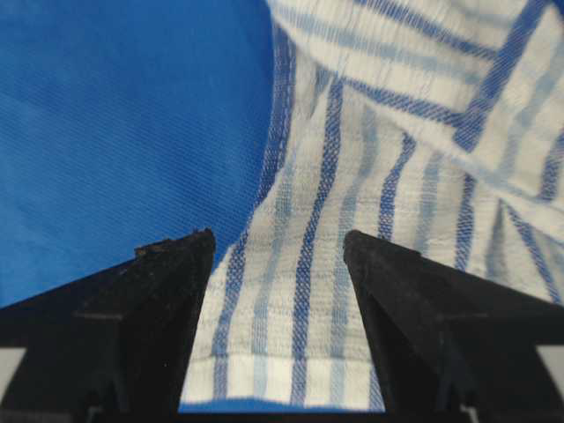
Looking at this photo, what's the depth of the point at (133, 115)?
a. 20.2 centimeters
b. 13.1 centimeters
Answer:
a.
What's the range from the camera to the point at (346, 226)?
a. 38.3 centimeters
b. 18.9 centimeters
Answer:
b.
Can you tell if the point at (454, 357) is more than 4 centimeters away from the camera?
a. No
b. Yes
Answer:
b.
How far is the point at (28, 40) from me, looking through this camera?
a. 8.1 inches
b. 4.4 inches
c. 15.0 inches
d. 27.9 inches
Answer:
a.
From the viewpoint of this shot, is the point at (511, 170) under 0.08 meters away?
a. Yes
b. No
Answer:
b.
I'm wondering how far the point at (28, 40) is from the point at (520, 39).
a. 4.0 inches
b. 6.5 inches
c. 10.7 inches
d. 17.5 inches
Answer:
b.
